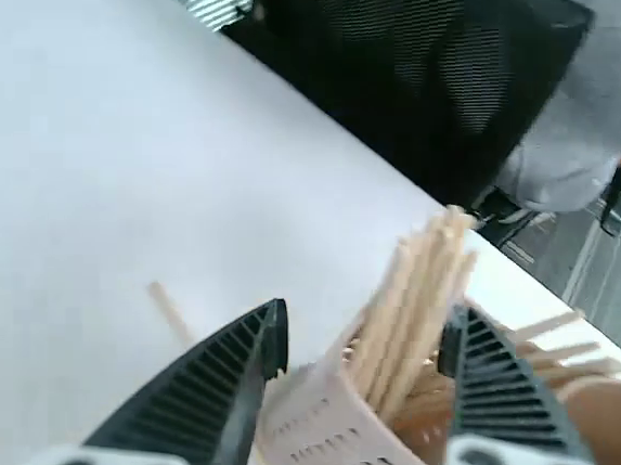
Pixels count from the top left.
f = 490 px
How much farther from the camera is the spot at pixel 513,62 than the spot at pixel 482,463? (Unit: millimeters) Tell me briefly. Close to 332mm.
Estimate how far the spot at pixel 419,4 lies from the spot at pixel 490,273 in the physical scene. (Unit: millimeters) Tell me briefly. Somewhere around 249mm.
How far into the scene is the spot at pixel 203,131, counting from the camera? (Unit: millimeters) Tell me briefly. Close to 426mm.
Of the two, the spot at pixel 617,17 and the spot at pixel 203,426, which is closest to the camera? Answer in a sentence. The spot at pixel 203,426 sits closer.
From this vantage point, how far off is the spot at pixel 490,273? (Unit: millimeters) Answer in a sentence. The depth is 440mm.
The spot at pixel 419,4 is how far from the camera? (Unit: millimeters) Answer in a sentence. I'd say 447mm.
